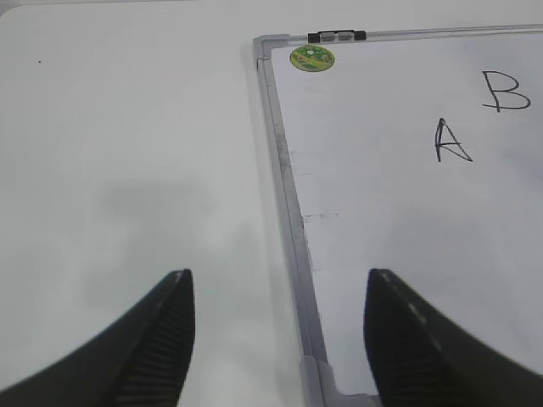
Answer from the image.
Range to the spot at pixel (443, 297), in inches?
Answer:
Approximately 12.8 in.
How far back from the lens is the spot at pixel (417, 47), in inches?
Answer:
Approximately 20.8 in.
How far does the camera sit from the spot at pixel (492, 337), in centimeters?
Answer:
Approximately 30.5 cm.
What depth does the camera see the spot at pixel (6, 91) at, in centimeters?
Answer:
Approximately 47.4 cm.
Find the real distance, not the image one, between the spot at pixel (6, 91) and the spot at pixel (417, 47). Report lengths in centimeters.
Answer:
Approximately 48.9 cm.
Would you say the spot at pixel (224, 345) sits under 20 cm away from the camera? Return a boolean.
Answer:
False
